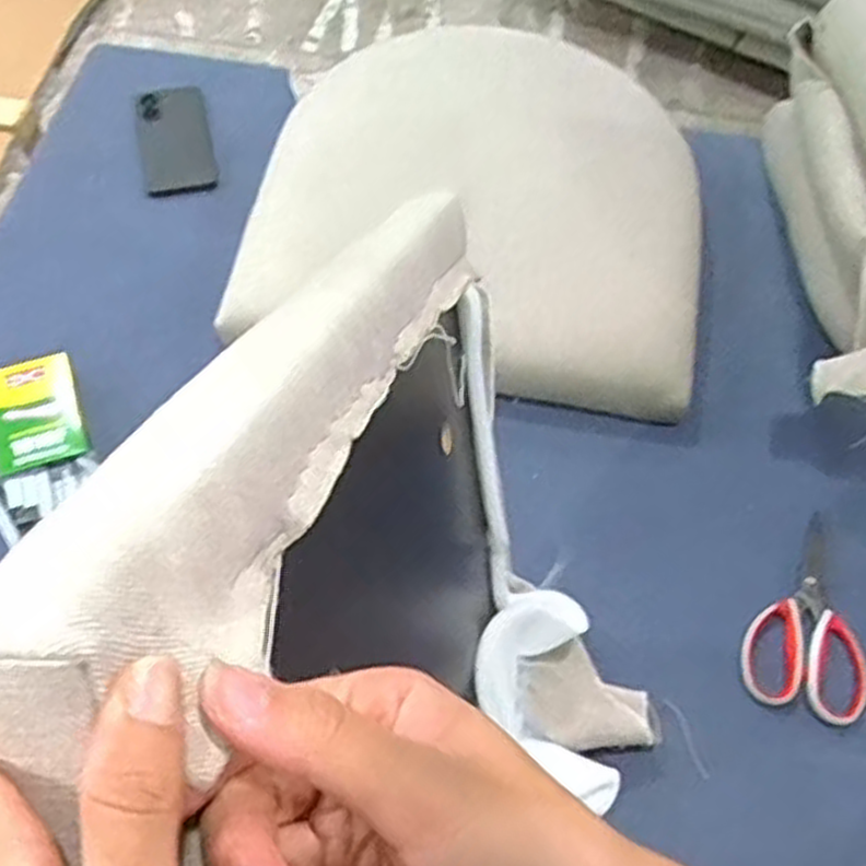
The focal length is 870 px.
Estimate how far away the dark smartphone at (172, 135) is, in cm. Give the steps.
Edges: (166, 88), (184, 193)
True span across the view ≈ 12.0 cm
Apparent span = sqrt((184 - 166)^2 + (193 - 88)^2) = 107 px
Depth = focal length * true span / apparent span = 870 * 12.0 / 107 = 97.6 cm
